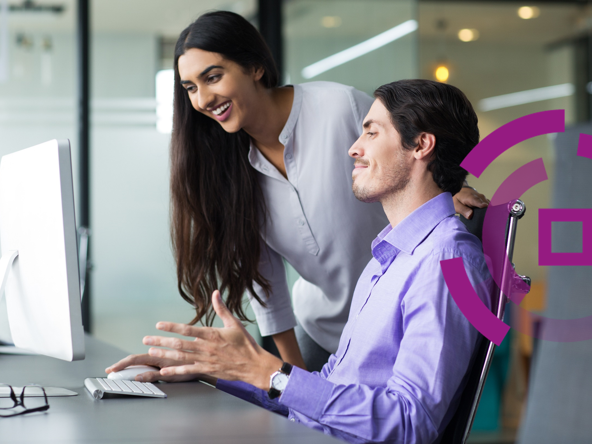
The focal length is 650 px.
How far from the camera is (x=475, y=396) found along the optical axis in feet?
3.67

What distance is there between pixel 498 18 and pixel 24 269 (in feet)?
14.0

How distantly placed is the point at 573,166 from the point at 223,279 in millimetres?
1254

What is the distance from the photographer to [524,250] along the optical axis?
15.1ft

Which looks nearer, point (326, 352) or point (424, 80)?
point (424, 80)

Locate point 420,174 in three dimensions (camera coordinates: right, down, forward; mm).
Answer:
(254, -97, 1341)

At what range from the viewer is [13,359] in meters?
1.72

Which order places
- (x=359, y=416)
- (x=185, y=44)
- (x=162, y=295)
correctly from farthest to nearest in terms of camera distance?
(x=162, y=295), (x=185, y=44), (x=359, y=416)

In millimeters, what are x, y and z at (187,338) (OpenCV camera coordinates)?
(-578, 622, 3497)

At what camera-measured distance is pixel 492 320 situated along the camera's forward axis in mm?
1093

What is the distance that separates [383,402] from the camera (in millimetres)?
1040

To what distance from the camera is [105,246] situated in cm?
387

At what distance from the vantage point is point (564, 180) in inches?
88.7

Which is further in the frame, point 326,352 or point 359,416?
point 326,352

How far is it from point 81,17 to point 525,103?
10.1 ft

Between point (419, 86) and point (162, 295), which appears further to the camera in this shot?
point (162, 295)

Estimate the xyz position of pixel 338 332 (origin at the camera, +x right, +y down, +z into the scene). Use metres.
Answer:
(0.12, 0.32, 1.91)

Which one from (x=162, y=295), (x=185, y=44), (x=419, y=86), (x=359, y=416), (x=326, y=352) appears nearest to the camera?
(x=359, y=416)

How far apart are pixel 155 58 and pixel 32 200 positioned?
2993 mm

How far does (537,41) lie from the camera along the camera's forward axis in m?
4.78

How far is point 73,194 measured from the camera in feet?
3.45

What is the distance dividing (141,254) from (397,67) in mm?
1942

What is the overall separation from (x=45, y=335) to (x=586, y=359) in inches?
64.9
